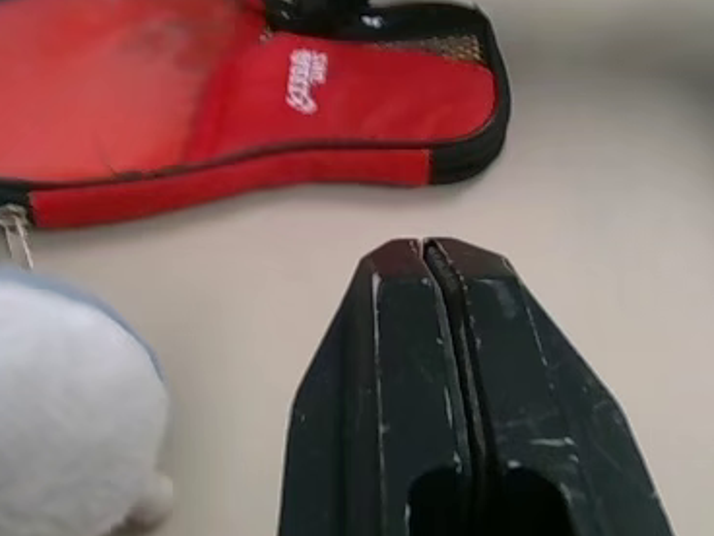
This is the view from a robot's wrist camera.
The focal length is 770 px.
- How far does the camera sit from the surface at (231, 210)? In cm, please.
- Approximately 29.1 centimeters.
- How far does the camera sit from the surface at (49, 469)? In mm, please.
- Roughly 166 millimeters.
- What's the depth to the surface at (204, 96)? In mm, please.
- It's roughly 317 millimeters from the lens.
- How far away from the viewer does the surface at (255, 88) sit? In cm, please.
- Looks like 30.8 centimeters.
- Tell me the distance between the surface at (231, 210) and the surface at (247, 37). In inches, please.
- That's roughly 3.8 inches.
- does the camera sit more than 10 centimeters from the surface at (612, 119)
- Yes.
